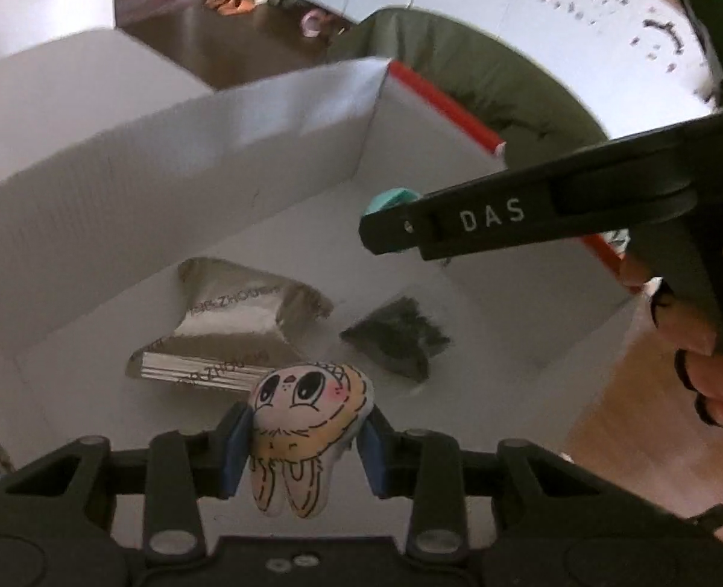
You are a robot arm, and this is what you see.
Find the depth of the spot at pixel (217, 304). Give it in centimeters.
20.2 cm.
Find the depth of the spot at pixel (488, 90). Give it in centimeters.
55.9 cm.
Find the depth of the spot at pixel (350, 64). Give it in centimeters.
24.2 cm.
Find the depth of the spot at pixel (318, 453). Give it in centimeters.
12.3 cm.
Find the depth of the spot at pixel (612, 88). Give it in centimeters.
130.3 cm.
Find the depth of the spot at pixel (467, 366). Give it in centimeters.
27.7 cm.
